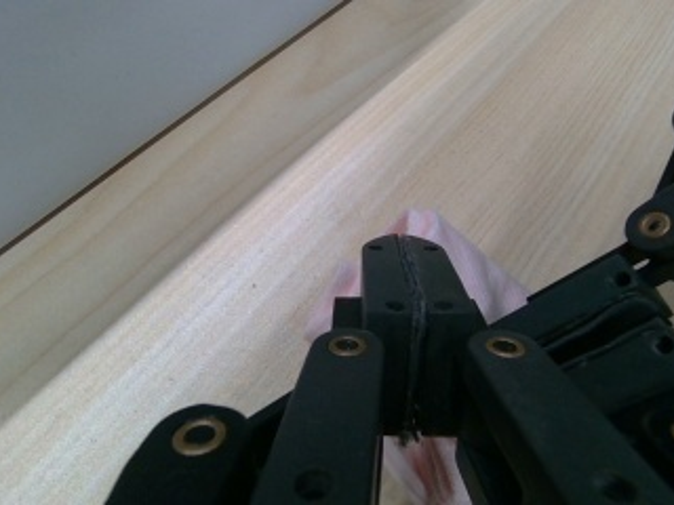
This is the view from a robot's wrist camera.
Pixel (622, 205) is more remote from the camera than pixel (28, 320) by 1in.
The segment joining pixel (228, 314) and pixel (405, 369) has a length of 3in.
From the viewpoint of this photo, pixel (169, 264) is 5in away.
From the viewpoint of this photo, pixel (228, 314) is 5in away.
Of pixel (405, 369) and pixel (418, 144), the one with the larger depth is pixel (418, 144).
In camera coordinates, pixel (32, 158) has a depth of 5in.
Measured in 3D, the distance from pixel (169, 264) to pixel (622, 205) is 6in.
